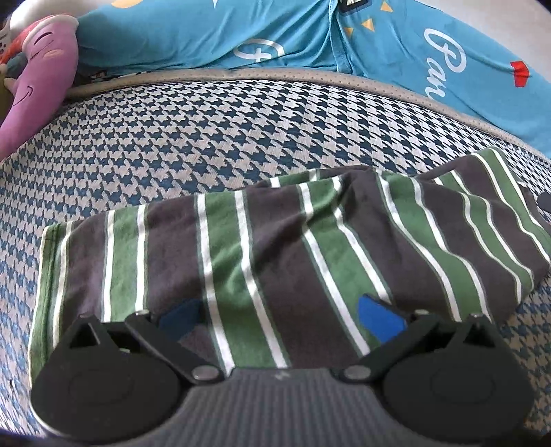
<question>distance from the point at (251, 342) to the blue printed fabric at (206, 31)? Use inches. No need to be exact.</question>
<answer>16in</answer>
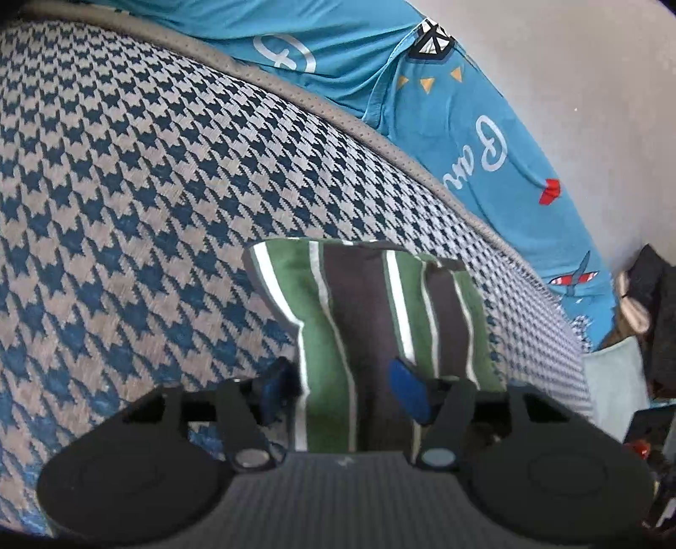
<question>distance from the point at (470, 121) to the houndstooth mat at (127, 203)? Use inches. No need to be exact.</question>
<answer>16in</answer>
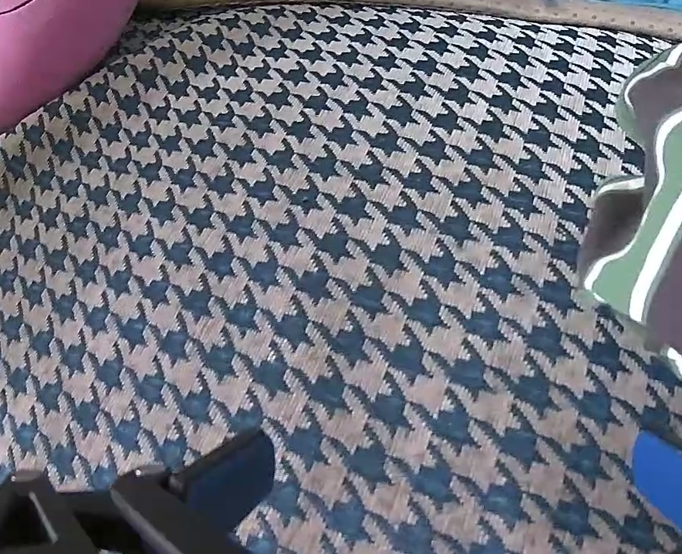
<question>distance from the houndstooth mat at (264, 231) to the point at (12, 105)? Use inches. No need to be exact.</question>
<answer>8in</answer>
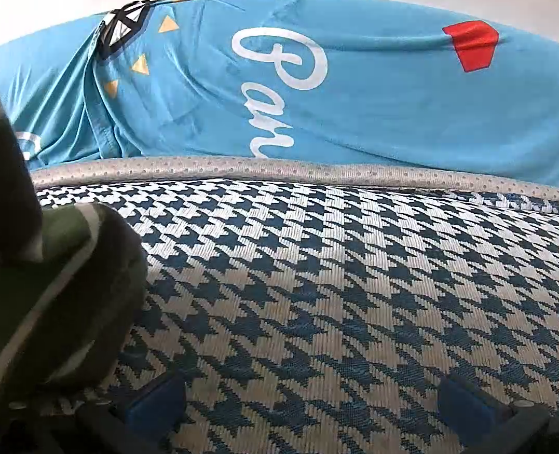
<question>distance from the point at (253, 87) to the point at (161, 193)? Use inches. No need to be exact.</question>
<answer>5in</answer>
